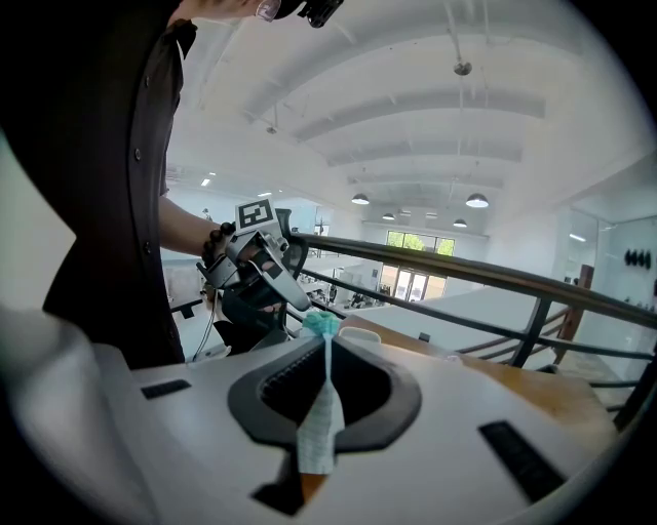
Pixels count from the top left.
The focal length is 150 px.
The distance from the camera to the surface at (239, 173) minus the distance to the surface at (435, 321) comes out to 1.65 meters.
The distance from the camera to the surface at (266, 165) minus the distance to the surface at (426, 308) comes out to 3.17 meters.
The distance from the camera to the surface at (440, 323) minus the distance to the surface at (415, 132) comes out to -1.02 meters.
